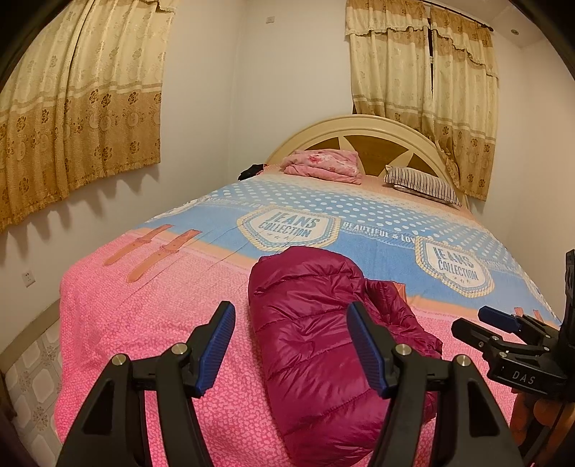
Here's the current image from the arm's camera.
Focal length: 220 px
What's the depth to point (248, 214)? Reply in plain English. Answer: Looks like 0.75 m.
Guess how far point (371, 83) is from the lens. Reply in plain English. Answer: I'd estimate 1.42 m.
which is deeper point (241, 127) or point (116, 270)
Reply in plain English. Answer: That's point (241, 127).
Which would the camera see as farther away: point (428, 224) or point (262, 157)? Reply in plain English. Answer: The farther one is point (262, 157).
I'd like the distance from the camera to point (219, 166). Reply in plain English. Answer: Close to 2.06 m.
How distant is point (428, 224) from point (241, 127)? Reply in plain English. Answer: It comes to 1.94 m.
